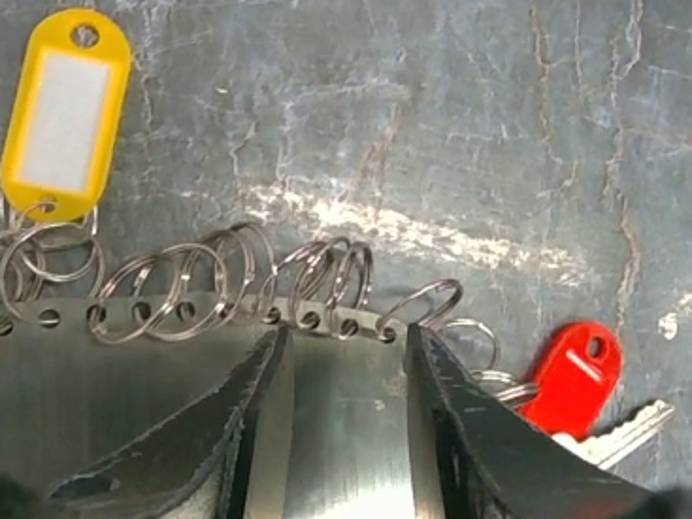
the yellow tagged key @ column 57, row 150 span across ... 2.1 centimetres
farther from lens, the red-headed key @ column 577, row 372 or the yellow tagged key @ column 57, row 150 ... the red-headed key
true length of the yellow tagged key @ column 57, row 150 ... 4.8 centimetres
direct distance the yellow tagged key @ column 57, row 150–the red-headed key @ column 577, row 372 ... 13.7 centimetres
